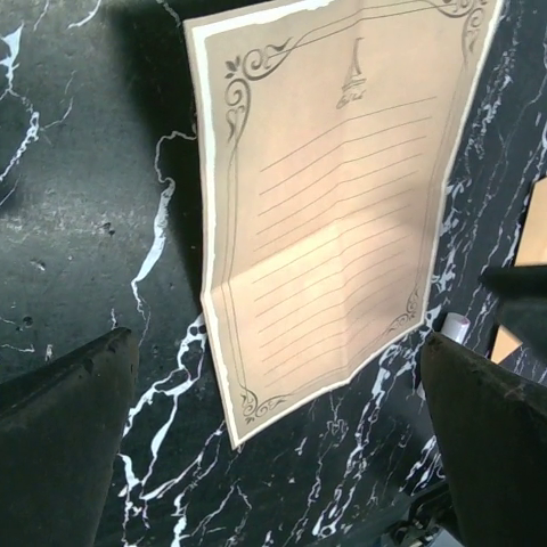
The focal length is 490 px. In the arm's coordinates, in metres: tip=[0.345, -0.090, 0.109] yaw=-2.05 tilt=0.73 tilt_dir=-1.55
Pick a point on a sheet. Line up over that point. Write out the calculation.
Sheet: pixel (335, 79)
Spot straight below the gripper: (143, 228)
Offset right in the picture ~ 0.091 m
Offset up in the picture ~ 0.054 m
Picture right, in the arm's axes = (cos(yaw), sin(yaw)) = (cos(-2.05), sin(-2.05)) = (-0.461, -0.887)
Picture up, in the arm's axes = (-sin(yaw), cos(yaw)) = (0.887, -0.461)
Move = offset right * picture right + offset up * picture up = 0.091 * (-0.461, -0.887) + 0.054 * (0.887, -0.461) = (0.006, -0.106) m
New position = tip + move = (0.345, -0.090) + (0.006, -0.106) = (0.351, -0.196) m
Length of the move = sqrt(0.006**2 + (-0.106)**2) = 0.106 m
Lined up before moving (within 0.02 m)? 0.106 >= 0.02, so no
